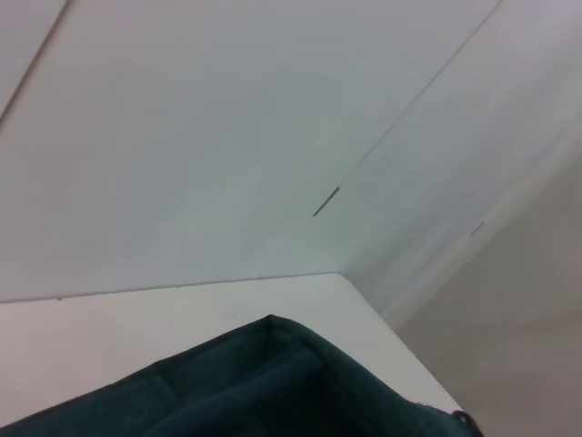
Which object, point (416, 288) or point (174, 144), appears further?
point (416, 288)

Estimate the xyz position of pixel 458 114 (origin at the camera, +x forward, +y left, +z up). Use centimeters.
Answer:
(66.0, -20.5, 12.7)

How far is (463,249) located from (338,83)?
104.9 cm

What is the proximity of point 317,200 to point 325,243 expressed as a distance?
0.128 meters

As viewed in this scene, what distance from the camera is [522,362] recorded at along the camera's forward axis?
5.066 feet

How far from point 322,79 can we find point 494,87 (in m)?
0.332

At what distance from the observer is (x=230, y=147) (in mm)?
415

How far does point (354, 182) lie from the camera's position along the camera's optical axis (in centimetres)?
61.4

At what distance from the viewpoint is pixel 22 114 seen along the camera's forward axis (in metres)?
0.282

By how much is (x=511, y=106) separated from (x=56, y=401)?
0.664m

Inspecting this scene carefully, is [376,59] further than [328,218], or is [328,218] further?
[328,218]

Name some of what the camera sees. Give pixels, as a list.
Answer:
- bag (274, 383)

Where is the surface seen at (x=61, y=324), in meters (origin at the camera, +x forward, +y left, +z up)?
(0.405, 0.162, -0.075)

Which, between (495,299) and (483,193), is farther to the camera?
(495,299)

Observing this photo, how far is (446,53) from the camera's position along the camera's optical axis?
1.707 ft

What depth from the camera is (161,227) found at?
1.432 ft

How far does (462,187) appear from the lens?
3.016ft

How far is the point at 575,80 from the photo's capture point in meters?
0.864
